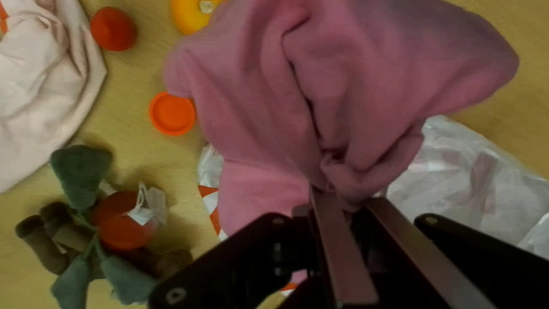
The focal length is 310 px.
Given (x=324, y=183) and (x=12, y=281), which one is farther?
(x=12, y=281)

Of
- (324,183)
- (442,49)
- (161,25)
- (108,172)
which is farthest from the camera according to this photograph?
(108,172)

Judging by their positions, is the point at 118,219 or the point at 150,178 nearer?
the point at 118,219

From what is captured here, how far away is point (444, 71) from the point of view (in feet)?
0.34

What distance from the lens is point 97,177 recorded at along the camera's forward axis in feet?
1.38

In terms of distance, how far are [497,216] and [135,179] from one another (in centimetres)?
46.6

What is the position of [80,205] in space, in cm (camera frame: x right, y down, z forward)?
(-25.3, 6.4, 40.9)

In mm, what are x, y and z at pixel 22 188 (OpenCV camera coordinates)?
(-355, 45, 442)

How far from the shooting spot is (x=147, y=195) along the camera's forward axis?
0.41 meters

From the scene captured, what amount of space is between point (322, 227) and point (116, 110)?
384 mm

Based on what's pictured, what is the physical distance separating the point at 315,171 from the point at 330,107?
0.03m

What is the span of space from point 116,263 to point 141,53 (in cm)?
26.7

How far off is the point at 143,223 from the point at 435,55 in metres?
0.37

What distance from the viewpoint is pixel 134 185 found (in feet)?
1.48

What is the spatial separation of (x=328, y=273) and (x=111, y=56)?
39.7 cm

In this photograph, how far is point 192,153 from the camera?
0.43 metres

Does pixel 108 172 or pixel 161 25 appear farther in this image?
pixel 108 172

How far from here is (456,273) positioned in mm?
83

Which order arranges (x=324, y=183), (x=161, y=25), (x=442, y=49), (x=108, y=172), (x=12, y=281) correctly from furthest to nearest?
(x=12, y=281), (x=108, y=172), (x=161, y=25), (x=324, y=183), (x=442, y=49)

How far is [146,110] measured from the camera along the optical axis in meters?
0.41

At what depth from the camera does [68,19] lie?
353 millimetres

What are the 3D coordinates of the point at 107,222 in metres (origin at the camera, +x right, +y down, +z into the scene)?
(-0.212, 0.083, 0.399)

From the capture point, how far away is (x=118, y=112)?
409 mm
